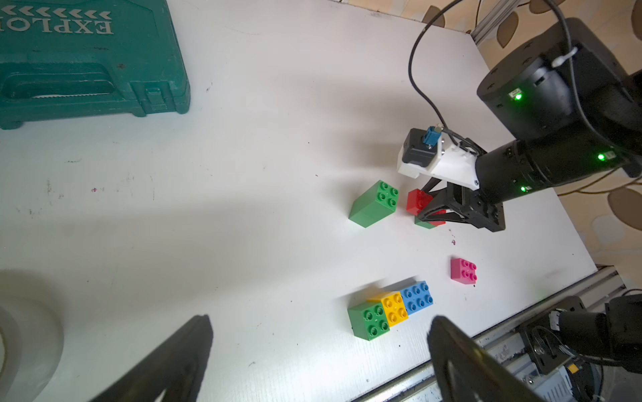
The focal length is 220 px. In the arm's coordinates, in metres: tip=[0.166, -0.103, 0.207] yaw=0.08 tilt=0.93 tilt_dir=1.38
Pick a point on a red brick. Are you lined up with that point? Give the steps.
Red brick: pixel (418, 201)
Spot straight below the gripper: (262, 313)
Error right in the picture ≈ 0.226 m
Error up in the picture ≈ 0.152 m
Picture right, in the arm's axes = (cos(yaw), sin(yaw)) = (cos(0.08), sin(0.08)) = (0.997, 0.080)
Picture up, in the arm's axes = (-sin(yaw), cos(yaw)) = (-0.080, 0.997)
Move = error right × picture right + error up × picture up = 0.226 × (0.997, 0.080) + 0.152 × (-0.080, 0.997) = (0.213, 0.170) m
Goal = tip + move = (0.166, -0.103) + (0.213, 0.170) = (0.379, 0.067) m
Distance to move = √(0.213² + 0.170²) = 0.273 m
Lined up (within 0.02 m)? 0.273 ≥ 0.02, so no
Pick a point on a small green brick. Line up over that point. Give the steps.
Small green brick: pixel (425, 223)
Spot straight below the gripper: (262, 313)
Error right in the picture ≈ 0.252 m
Error up in the picture ≈ 0.126 m
Picture right, in the arm's axes = (cos(yaw), sin(yaw)) = (cos(0.08), sin(0.08)) = (0.997, 0.080)
Picture up, in the arm's axes = (-sin(yaw), cos(yaw)) = (-0.080, 0.997)
Move = error right × picture right + error up × picture up = 0.252 × (0.997, 0.080) + 0.126 × (-0.080, 0.997) = (0.241, 0.146) m
Goal = tip + move = (0.166, -0.103) + (0.241, 0.146) = (0.407, 0.043) m
Distance to move = √(0.241² + 0.146²) = 0.282 m
Lined up before moving (within 0.02 m)? 0.282 ≥ 0.02, so no
